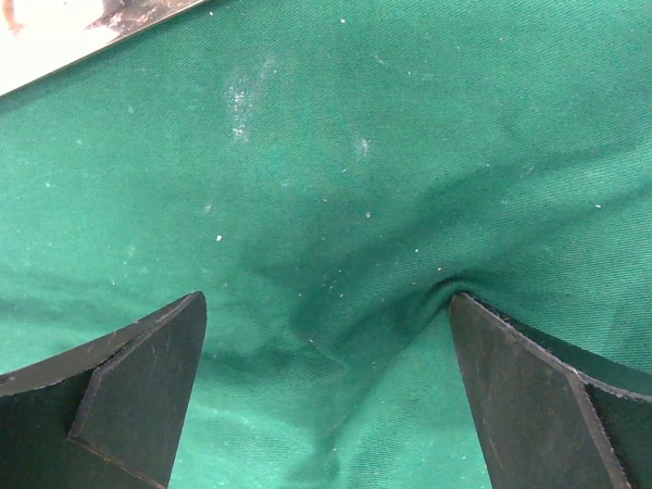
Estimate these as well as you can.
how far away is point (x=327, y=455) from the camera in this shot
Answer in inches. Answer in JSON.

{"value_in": 7.5}

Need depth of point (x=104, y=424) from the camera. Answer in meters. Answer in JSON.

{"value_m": 0.083}

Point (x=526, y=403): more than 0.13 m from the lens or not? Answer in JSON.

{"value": false}

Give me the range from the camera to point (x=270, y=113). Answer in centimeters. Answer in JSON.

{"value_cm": 14.2}

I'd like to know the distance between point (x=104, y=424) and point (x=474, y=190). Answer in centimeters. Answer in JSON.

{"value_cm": 11.5}

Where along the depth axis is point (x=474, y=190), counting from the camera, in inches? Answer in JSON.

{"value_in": 5.2}

